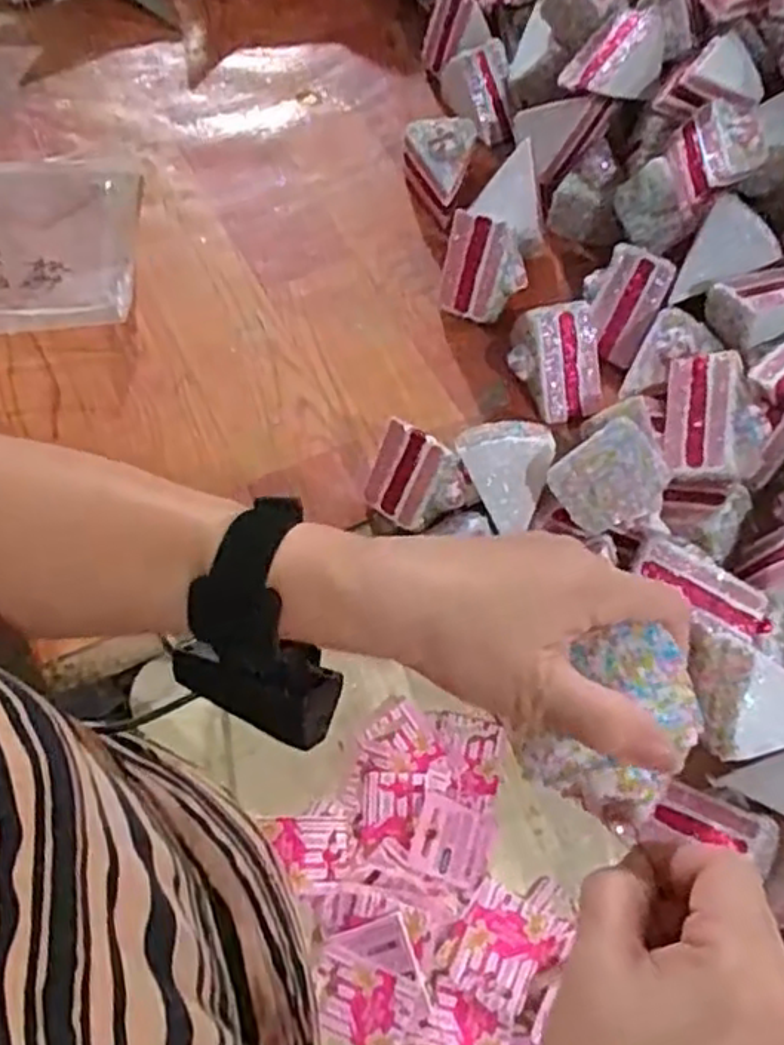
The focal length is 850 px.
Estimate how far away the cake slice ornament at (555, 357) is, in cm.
65.7
